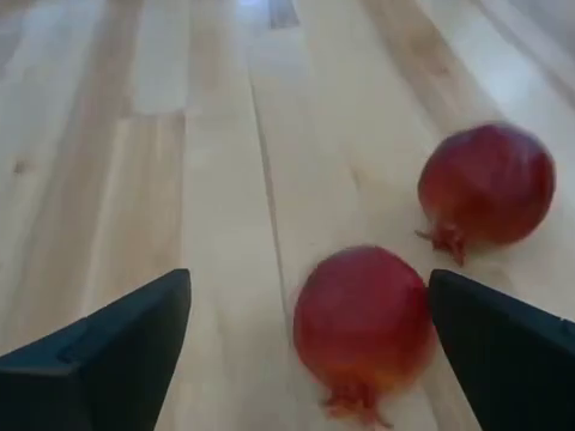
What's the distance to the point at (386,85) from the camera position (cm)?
approximately 24.1 cm
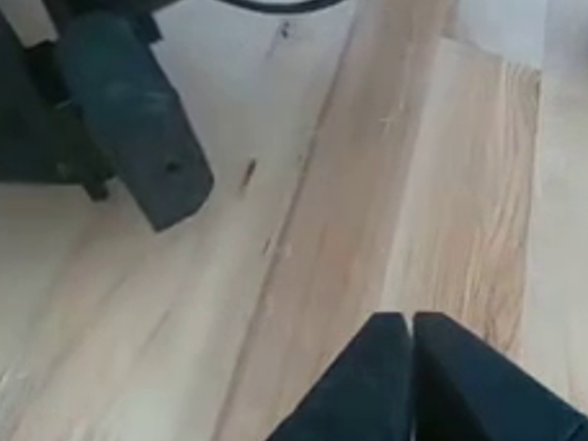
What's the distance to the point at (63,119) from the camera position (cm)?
approximately 21.3 cm
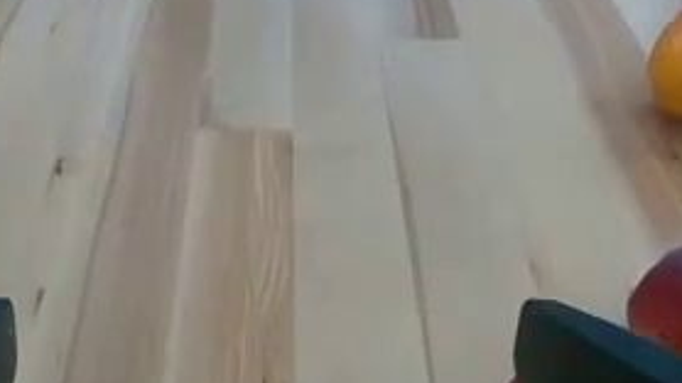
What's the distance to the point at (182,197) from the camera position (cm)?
approximately 32.8 cm
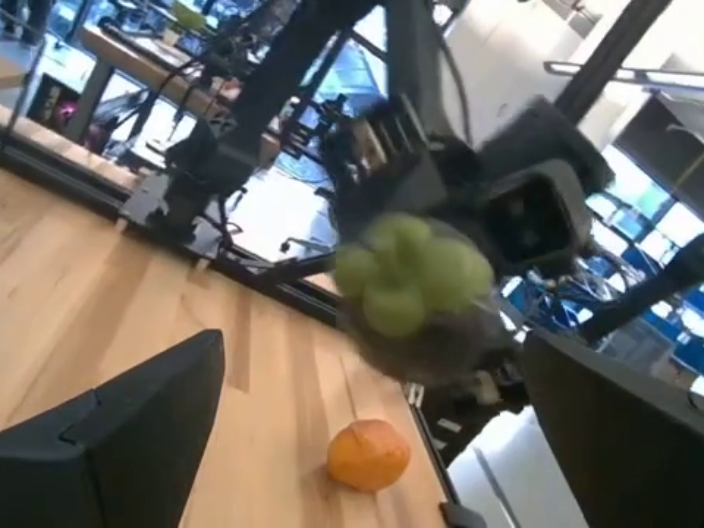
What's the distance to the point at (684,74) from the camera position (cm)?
approximately 349.9 cm
